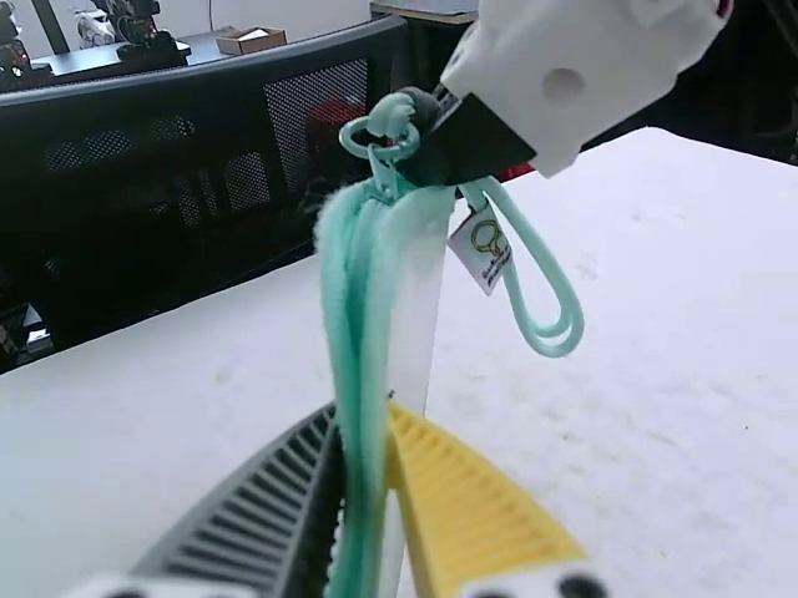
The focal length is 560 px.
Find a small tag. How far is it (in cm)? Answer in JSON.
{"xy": [480, 243], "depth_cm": 22.4}
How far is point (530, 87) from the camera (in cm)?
15.5
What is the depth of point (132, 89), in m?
0.450
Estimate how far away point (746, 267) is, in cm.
46.5
